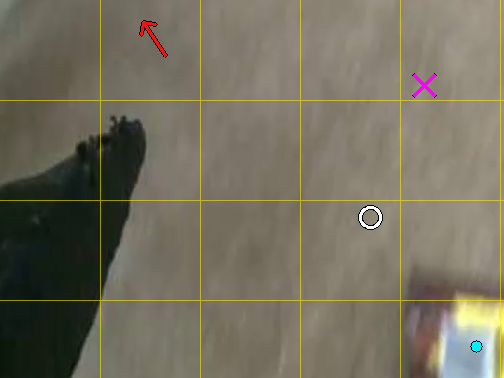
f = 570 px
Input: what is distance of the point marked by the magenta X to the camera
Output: ~34.6 centimetres
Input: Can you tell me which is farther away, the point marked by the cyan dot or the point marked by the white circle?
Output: The point marked by the white circle
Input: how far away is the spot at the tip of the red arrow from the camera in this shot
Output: ~38.6 centimetres
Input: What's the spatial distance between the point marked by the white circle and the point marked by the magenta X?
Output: ~8.4 centimetres
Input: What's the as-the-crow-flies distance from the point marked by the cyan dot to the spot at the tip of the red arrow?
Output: ~25.8 centimetres
